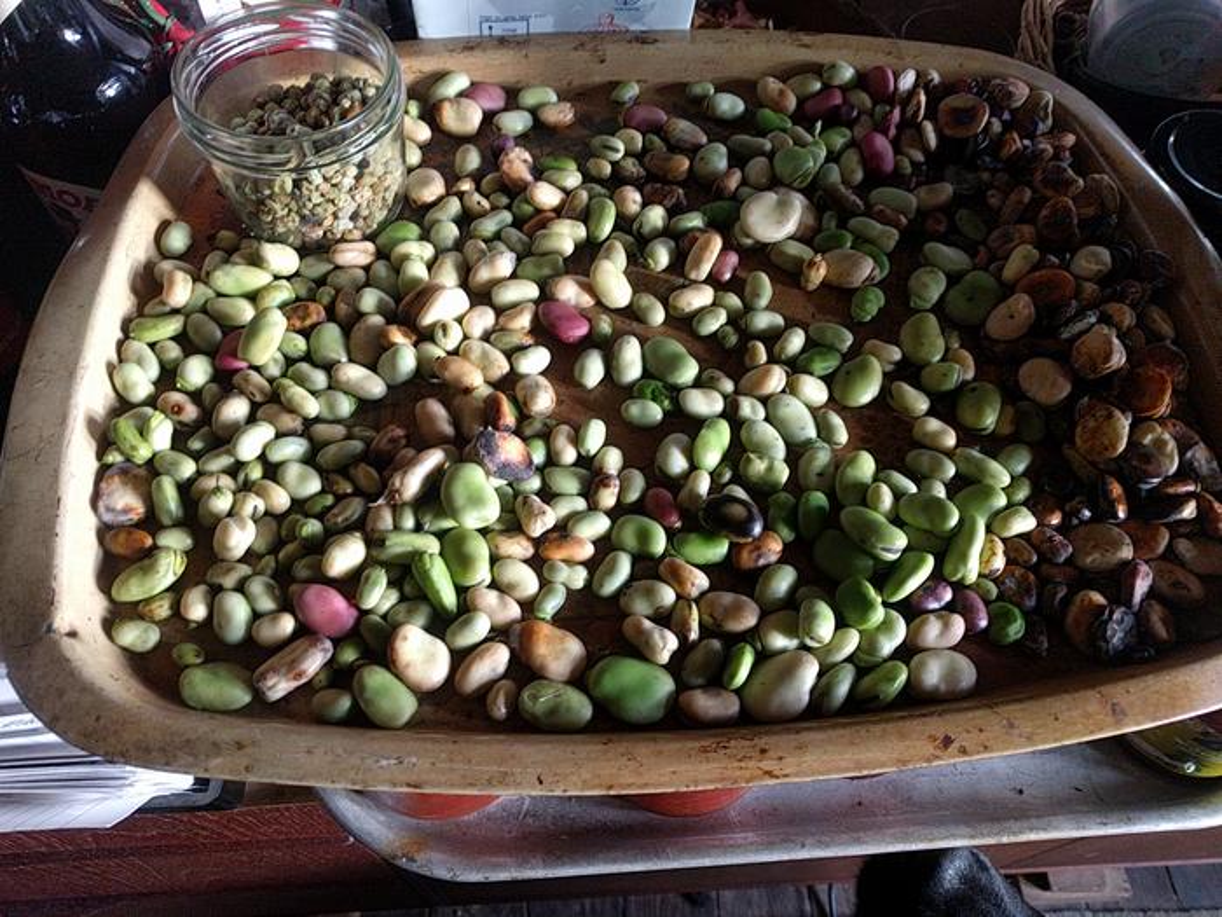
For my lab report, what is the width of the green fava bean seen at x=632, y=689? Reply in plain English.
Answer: The green fava bean seen at x=632, y=689 is approximately 0.017 m in width.
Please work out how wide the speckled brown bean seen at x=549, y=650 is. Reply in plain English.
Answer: From the image, the width of the speckled brown bean seen at x=549, y=650 is estimated at 0.014 m.
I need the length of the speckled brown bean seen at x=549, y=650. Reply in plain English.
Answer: The real-world length of the speckled brown bean seen at x=549, y=650 comes to approximately 0.023 m.
